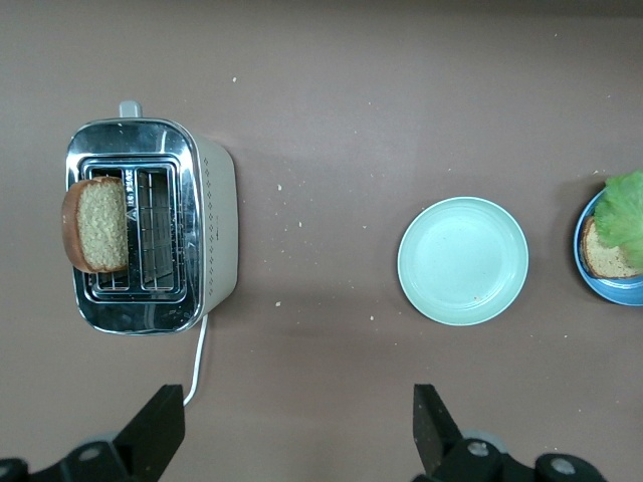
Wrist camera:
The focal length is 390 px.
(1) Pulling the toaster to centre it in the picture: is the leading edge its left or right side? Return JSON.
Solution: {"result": "right"}
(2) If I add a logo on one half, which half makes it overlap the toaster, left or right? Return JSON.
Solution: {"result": "left"}
